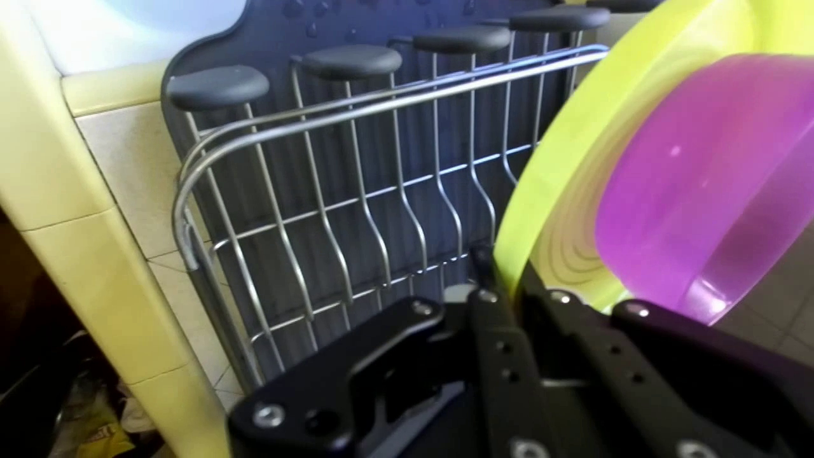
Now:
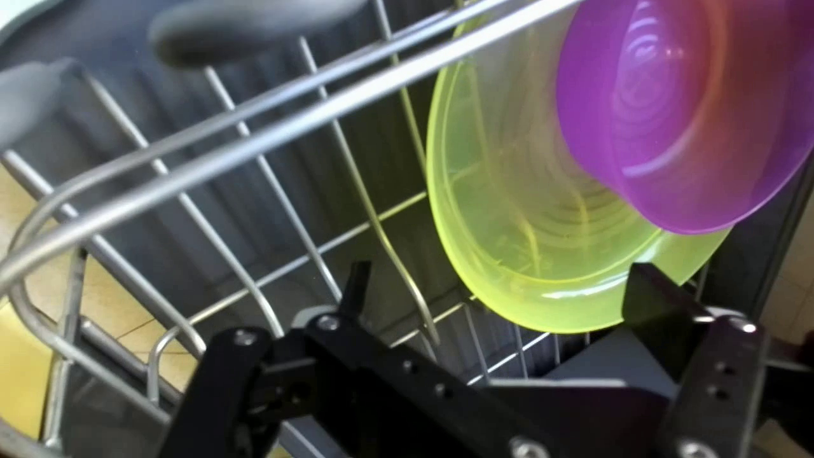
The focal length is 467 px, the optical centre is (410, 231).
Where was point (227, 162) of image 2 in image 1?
[325, 121]
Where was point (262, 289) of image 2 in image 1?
[285, 226]
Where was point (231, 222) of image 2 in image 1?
[280, 176]
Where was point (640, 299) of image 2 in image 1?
on the gripper
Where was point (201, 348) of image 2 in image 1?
[239, 255]
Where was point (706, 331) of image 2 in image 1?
on the gripper
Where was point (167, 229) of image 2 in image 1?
[243, 171]
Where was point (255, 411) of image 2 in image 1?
on the gripper
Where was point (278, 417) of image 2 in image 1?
on the gripper
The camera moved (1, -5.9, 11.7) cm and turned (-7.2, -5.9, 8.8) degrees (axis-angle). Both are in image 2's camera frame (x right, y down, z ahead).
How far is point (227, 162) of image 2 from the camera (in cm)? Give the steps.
Match in image 1: (325, 121)
Lens distortion: small
With the camera's turn undone = (325, 121) rotated by (7.2, 5.9, -8.8) degrees = (351, 70)
Shift in x = 351 - 227 = 124 px
Pixels from centre = 351 - 410 = -59 px
Depth = (focal length · move right - pixels from centre · move ahead) / shift = (467 · 1 - (-59) · 11.7) / 124 = (467 - (-690.3)) / 124 = 1157.3 / 124 = 9.3 cm
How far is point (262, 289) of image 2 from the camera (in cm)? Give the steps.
Match in image 1: (285, 226)
Lens distortion: small
With the camera's turn undone = (285, 226) rotated by (7.2, 5.9, -8.8) degrees = (331, 183)
Shift in y = 183 - 289 = -106 px
Pixels from centre = 183 - 231 = -48 px
Depth = (focal length · move down - pixels from centre · move ahead) / shift = (467 · (-5.9) - (-48) · 11.7) / (-106) = (-2755.3 - (-561.6)) / (-106) = -2193.7 / (-106) = 20.7 cm
